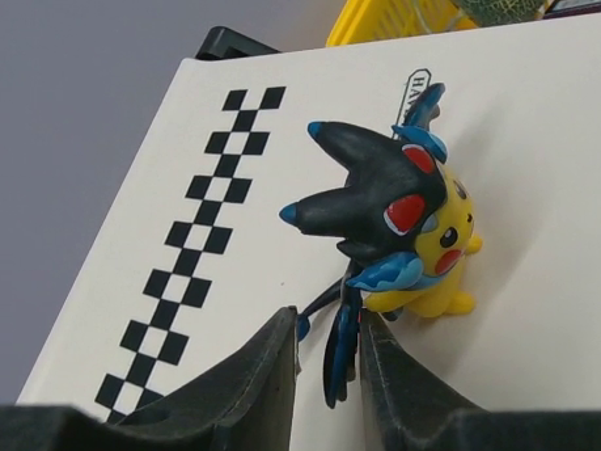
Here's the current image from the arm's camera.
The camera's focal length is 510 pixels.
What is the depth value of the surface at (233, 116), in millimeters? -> I'd estimate 257 mm.
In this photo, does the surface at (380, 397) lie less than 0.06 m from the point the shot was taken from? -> Nope
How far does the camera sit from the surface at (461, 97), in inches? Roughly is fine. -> Roughly 7 in.
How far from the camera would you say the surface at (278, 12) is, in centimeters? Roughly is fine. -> Estimated at 54 cm.
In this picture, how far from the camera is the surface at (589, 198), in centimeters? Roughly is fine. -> That's 14 cm.
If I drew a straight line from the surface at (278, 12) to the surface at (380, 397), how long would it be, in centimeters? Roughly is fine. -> They're about 52 cm apart.
